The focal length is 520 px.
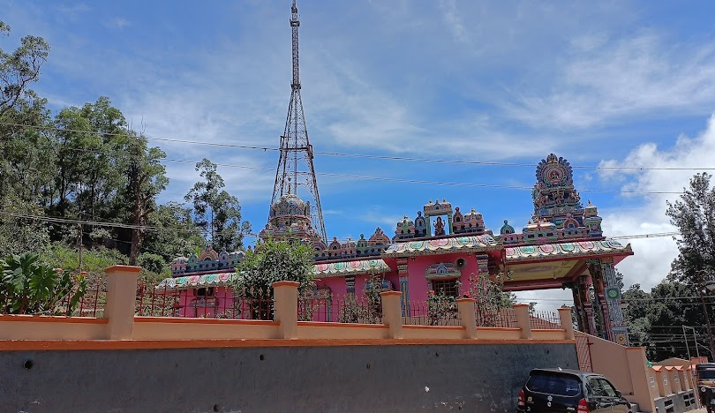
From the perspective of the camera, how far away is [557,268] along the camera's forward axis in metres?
24.1

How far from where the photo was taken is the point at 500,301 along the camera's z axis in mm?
18750

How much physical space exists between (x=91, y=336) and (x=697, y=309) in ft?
172

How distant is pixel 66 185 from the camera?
133 ft

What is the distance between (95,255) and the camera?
34625 mm

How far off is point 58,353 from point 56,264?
2397 centimetres

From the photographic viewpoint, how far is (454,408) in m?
11.3

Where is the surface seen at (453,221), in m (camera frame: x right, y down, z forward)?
(3.93, 0.63, 21.45)

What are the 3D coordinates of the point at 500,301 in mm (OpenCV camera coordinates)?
(5164, 3416, 18812)

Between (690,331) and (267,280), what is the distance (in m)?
47.5

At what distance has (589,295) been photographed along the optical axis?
27047mm

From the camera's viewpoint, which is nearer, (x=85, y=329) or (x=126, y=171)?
(x=85, y=329)

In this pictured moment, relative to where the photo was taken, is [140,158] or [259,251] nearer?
[259,251]

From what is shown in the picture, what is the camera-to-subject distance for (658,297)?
50.0m

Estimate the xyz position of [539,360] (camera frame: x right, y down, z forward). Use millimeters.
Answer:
(5140, 4343, 14734)

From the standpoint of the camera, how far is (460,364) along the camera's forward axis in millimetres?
11875

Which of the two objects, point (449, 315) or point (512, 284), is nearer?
point (449, 315)

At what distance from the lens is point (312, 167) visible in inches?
1476

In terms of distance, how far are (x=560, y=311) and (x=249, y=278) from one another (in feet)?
31.3

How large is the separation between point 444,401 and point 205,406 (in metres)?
5.77

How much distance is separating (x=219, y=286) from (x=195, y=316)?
1523 centimetres

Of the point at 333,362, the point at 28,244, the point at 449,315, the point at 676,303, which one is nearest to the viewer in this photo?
the point at 333,362

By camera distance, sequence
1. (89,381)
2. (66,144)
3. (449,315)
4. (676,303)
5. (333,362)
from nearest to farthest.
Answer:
(89,381), (333,362), (449,315), (66,144), (676,303)
